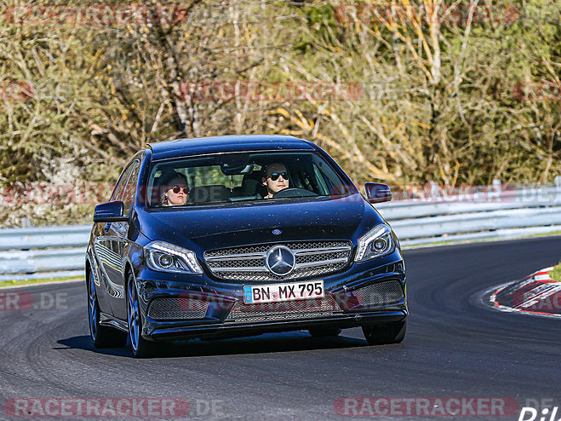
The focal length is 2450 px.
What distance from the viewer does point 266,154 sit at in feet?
65.4

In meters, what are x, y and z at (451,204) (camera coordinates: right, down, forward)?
(3.39, -0.11, 48.68)

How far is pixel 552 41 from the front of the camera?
70741 mm

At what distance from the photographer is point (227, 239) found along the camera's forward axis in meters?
16.9

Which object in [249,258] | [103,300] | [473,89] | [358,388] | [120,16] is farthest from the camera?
[473,89]

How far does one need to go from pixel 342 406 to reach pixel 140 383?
2.91 meters

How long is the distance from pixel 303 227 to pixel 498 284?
485 inches

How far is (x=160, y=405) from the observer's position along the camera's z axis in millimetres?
13742

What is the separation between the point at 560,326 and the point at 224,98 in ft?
118

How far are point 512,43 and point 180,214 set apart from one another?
1968 inches

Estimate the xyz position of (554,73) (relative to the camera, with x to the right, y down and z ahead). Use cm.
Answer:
(774, -386, 6924)

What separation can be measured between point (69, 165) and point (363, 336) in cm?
3783

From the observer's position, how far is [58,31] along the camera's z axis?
179 ft

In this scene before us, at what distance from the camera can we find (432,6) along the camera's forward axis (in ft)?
221

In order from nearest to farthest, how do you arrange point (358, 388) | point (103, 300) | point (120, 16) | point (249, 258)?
point (358, 388) < point (249, 258) < point (103, 300) < point (120, 16)

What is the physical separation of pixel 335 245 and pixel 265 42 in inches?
1572

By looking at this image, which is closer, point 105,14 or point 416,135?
point 105,14

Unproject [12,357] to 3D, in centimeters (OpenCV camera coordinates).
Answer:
(-216, 118, 1975)

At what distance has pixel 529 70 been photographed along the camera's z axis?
68.1 metres

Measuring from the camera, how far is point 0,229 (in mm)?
40260

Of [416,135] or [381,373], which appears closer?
[381,373]

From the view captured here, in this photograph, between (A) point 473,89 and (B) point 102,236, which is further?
(A) point 473,89

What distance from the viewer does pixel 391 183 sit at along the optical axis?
224 ft
